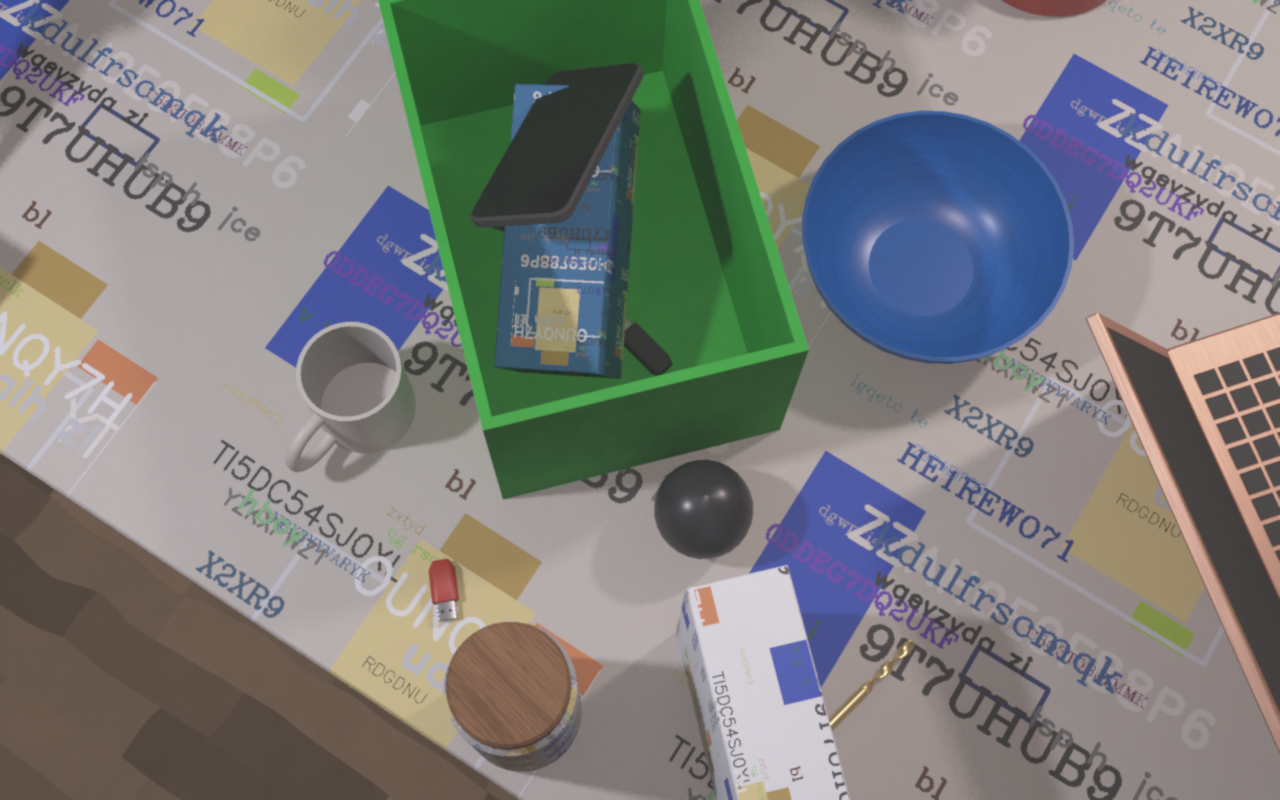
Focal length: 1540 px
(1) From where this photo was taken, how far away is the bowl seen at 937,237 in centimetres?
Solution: The camera sees the bowl seen at 937,237 at a depth of 112.7 cm.
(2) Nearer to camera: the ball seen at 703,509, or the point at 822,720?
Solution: When the ball seen at 703,509 and the point at 822,720 are compared by distance to the camera, the closer is the point at 822,720.
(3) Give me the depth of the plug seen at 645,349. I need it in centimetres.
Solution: In camera coordinates, the plug seen at 645,349 has a depth of 108.6 cm.
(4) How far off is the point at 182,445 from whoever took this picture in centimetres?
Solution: From the lens, the point at 182,445 is about 107.6 cm away.
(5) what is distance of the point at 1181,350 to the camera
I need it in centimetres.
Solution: In this image, the depth of the point at 1181,350 is roughly 109.5 cm.
